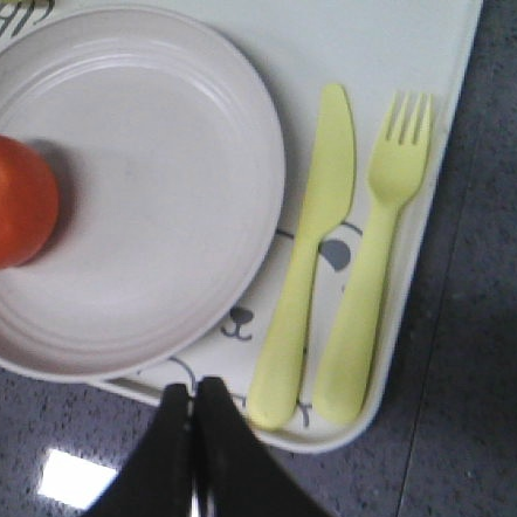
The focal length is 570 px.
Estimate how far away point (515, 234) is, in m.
0.264
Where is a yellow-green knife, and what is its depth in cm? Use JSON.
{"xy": [277, 379], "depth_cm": 27.0}
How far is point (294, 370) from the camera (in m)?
0.270
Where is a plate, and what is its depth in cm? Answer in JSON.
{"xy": [152, 122], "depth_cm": 32.0}
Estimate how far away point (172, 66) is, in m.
0.323
